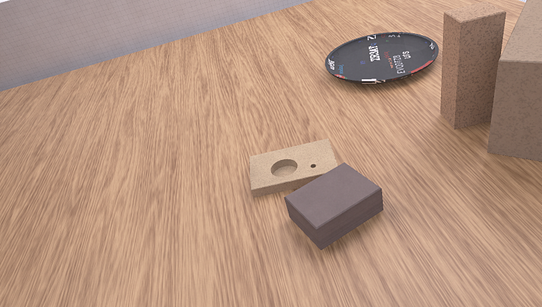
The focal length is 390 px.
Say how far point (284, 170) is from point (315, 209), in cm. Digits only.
8.4
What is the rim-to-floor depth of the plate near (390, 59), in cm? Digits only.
1.0
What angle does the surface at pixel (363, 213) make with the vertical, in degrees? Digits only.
0
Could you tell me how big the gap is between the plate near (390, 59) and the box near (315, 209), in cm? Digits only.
15.5
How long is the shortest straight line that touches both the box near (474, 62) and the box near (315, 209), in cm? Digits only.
11.2
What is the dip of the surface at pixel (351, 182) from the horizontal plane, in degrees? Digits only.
0
